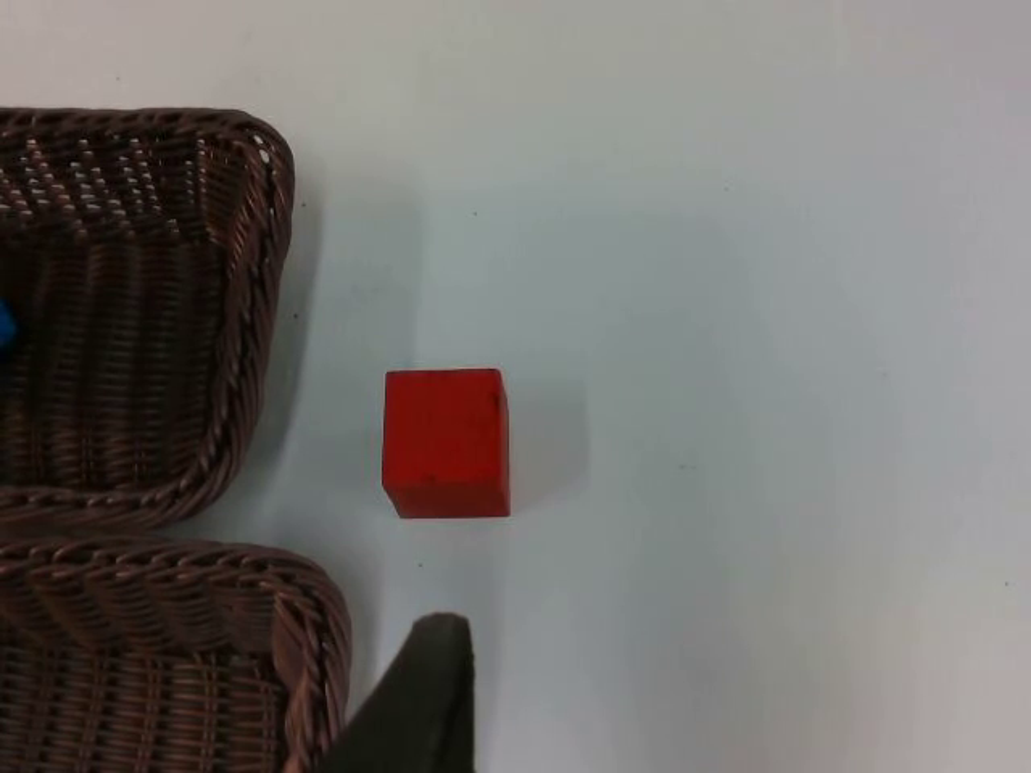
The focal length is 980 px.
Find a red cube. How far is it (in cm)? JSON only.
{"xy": [447, 443], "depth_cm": 39.0}
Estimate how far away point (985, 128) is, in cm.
49.7
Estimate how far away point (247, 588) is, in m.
0.357
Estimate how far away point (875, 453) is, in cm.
43.0
